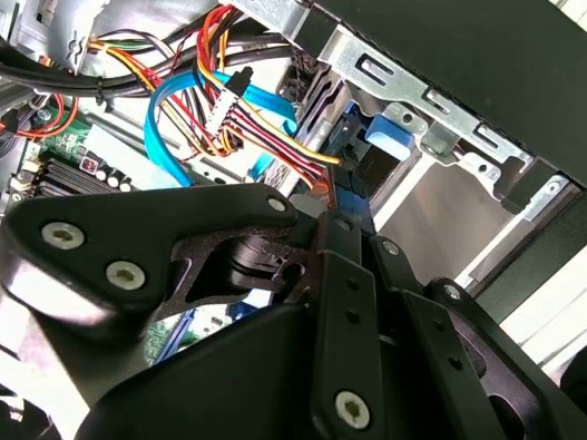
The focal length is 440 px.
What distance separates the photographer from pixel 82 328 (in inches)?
2.71

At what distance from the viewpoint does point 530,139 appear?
141mm

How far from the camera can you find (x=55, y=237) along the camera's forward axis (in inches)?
2.84

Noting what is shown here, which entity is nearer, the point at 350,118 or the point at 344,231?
the point at 344,231

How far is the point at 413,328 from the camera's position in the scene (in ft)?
0.300

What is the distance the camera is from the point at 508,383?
9.8 cm

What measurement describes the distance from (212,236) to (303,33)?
7.2 centimetres

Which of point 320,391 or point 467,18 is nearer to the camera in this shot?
point 320,391

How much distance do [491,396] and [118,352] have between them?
0.084 meters

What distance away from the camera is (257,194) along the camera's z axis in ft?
0.374

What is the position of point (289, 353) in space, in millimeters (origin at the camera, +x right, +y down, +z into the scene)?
(-1, 24, 79)

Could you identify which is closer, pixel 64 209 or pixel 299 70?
pixel 64 209

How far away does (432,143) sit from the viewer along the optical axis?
167 mm

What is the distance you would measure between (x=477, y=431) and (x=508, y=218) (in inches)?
4.52

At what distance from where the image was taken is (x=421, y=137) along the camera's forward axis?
0.163m

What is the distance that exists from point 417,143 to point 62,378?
0.436 feet

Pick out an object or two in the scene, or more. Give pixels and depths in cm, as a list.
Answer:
- blue rail (389,135): 15.2 cm

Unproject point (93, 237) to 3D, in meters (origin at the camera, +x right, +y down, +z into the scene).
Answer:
(-0.034, 0.003, 0.076)
